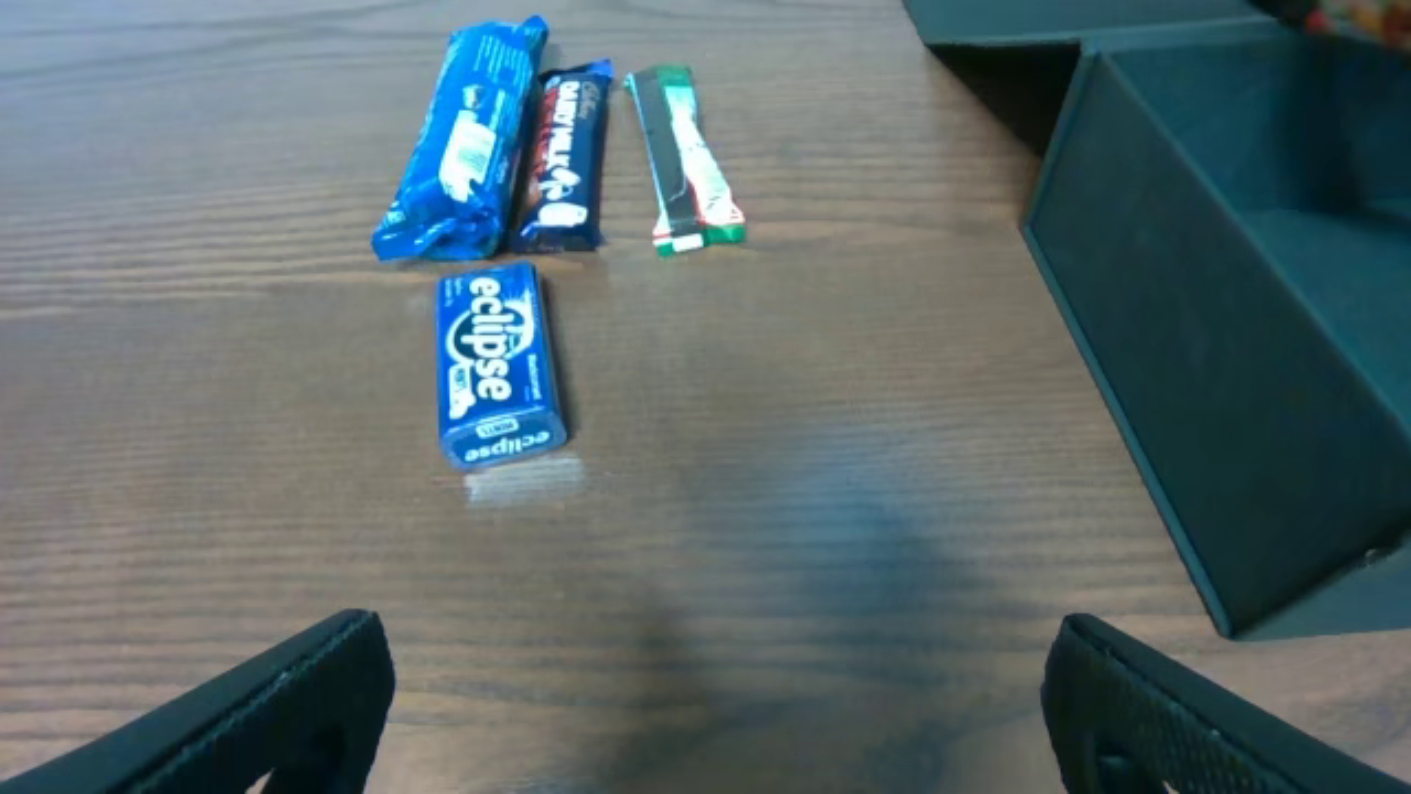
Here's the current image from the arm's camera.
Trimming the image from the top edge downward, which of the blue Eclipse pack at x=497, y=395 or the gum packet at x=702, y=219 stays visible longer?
The blue Eclipse pack.
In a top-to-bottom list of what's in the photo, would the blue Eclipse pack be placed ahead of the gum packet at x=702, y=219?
No.
